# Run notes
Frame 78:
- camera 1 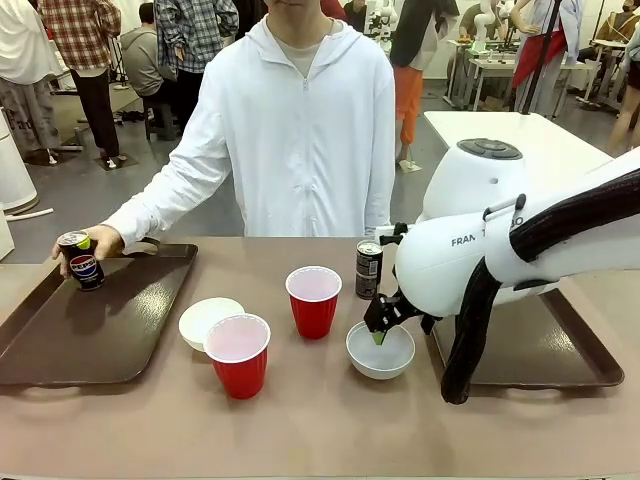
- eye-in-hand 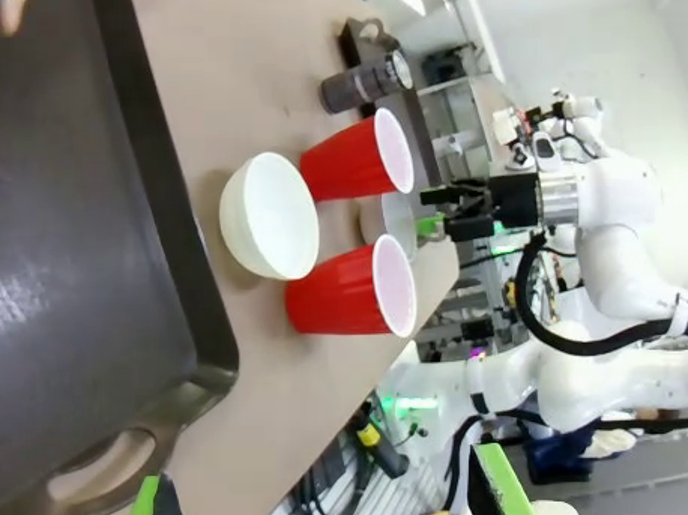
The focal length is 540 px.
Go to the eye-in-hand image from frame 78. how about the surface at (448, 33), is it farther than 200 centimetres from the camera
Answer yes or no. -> yes
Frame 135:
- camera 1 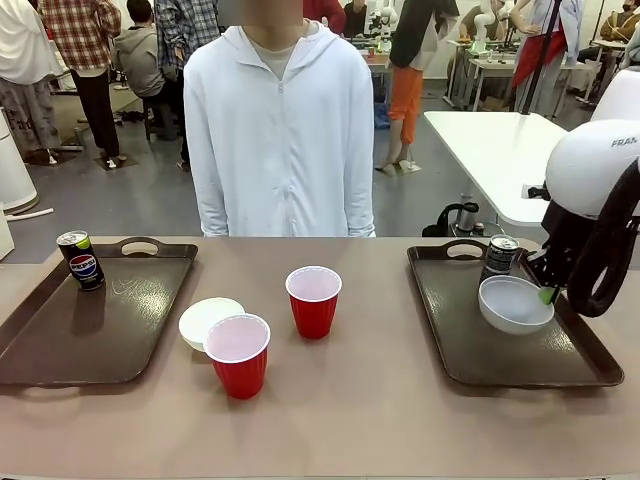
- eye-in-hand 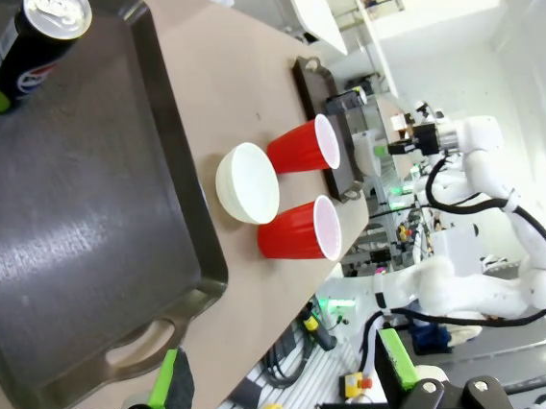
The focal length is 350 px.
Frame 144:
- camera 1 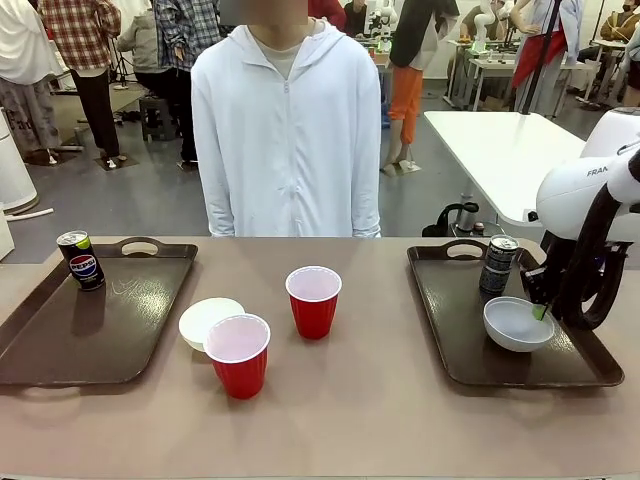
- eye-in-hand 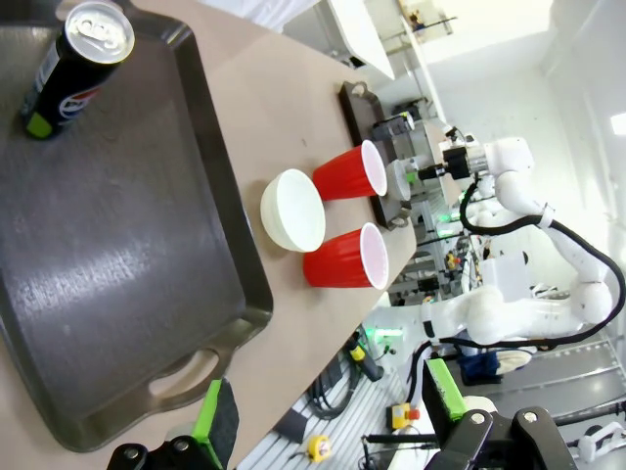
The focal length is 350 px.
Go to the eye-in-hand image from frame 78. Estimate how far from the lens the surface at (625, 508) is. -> 321.0 centimetres
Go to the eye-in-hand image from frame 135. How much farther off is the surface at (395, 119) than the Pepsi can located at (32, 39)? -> 239.6 centimetres
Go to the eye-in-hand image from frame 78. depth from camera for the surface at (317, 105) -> 69.2 centimetres
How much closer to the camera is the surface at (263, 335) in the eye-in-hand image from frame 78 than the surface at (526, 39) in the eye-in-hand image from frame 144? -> 245.6 centimetres
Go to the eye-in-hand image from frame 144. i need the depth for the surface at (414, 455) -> 88.6 centimetres
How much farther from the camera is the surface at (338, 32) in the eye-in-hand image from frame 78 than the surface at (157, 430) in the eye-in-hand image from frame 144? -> 55.7 centimetres
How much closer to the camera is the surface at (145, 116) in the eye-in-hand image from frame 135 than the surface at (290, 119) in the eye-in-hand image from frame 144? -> 21.4 centimetres
